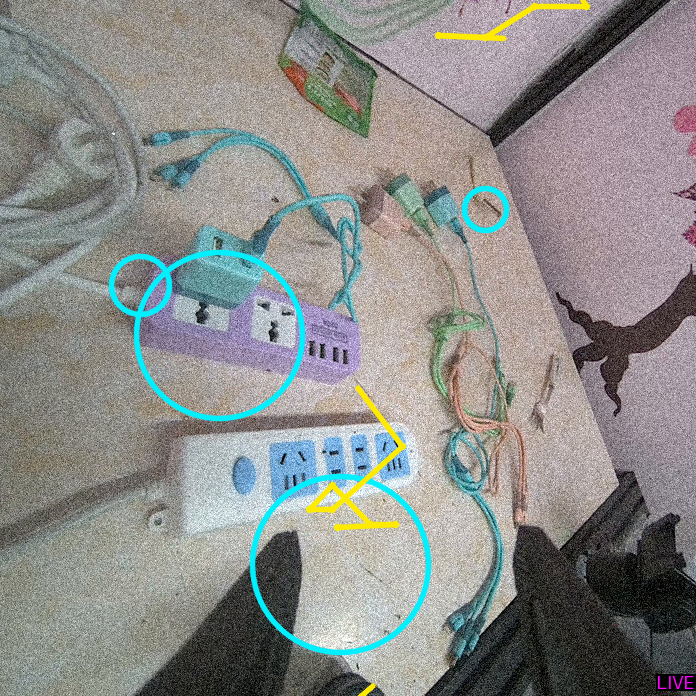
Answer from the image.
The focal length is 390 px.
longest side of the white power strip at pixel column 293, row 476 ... 188 mm.
